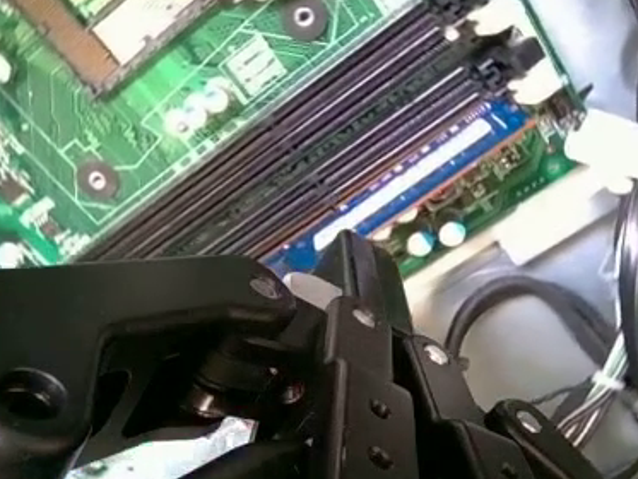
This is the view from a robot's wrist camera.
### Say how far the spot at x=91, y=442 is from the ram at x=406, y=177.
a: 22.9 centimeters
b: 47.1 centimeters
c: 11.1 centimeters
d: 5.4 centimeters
c

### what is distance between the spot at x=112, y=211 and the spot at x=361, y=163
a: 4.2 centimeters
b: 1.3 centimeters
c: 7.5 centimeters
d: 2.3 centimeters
c

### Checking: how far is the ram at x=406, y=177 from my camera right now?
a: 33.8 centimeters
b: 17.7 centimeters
b

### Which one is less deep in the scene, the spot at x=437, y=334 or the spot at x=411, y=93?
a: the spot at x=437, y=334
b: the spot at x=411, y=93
b

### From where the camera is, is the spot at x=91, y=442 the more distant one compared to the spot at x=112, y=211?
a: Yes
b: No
b

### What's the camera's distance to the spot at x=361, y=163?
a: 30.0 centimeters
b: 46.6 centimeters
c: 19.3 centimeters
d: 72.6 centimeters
c

